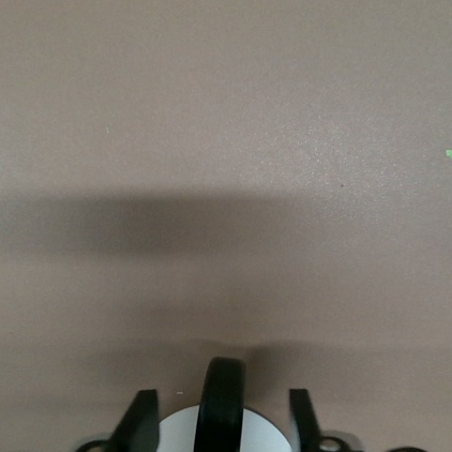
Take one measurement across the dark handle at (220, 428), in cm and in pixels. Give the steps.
Real size ≈ 1.7 cm
Endpoints: (197, 426), (241, 431)
Size in pixels = sqrt((241 - 197)^2 + (431 - 426)^2) = 44 px
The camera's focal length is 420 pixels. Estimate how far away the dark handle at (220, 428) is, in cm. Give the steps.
Distance from the camera = focal length * real size / size in pixels = 420 * 1.7 / 44 = 16.2 cm
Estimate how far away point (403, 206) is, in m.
0.196
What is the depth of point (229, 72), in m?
0.188
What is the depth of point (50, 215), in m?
0.200
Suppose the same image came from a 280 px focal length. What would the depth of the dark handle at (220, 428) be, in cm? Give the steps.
Distance from the camera = focal length * real size / size in pixels = 280 * 1.7 / 44 = 10.8 cm
